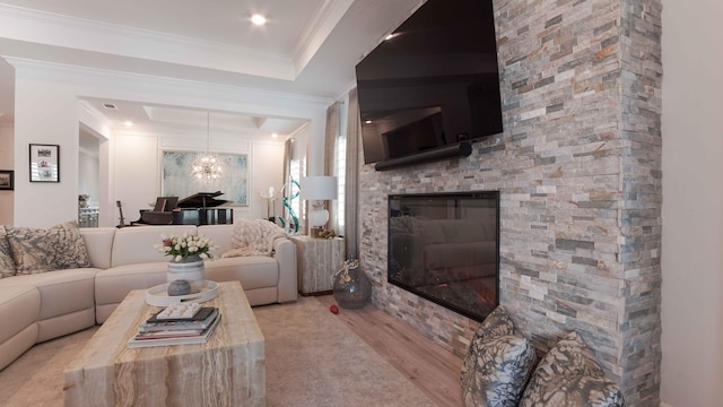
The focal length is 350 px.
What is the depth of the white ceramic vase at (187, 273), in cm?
230.5
